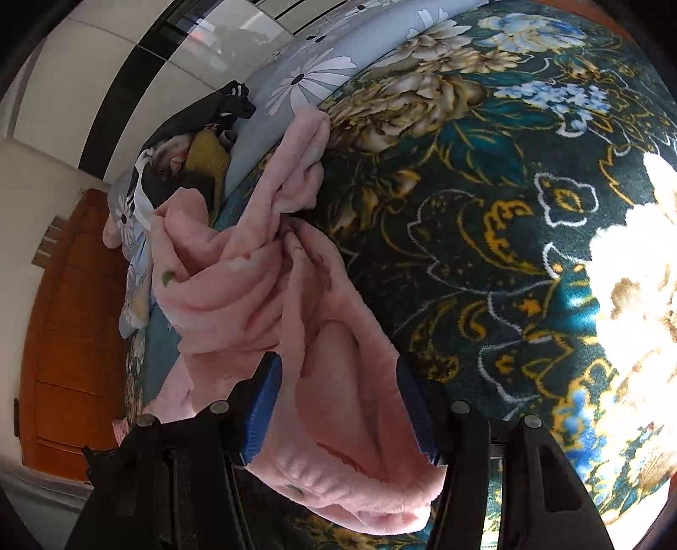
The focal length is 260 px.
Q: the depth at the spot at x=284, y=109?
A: It's about 38.0cm away.
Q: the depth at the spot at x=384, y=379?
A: It's about 15.8cm away.
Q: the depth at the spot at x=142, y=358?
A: It's about 71.4cm away.
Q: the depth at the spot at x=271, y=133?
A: It's about 40.9cm away.
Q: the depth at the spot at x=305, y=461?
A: It's about 10.2cm away.
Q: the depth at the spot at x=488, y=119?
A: It's about 17.5cm away.
